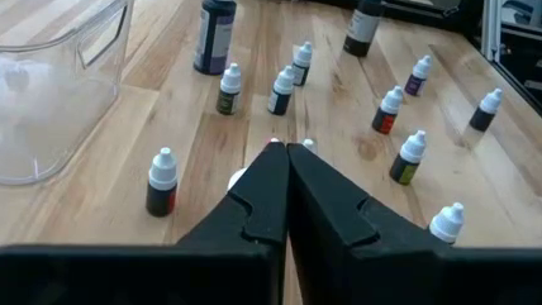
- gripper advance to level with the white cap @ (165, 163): 12cm
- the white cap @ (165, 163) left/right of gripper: left
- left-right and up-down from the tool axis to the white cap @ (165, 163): left 6cm, then down 7cm
